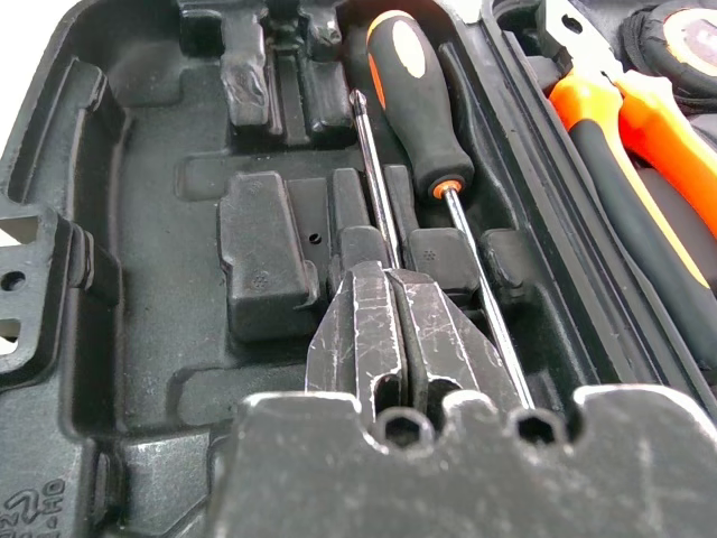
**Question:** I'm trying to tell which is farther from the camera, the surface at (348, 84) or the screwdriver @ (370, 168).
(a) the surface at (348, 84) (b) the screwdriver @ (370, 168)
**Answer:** a

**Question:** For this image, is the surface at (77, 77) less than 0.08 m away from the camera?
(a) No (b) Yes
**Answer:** a

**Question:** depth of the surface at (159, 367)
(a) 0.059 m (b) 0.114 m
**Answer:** b

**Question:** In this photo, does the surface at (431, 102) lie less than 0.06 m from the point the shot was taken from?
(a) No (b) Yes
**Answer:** a

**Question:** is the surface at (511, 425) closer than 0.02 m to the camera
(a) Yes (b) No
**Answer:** b

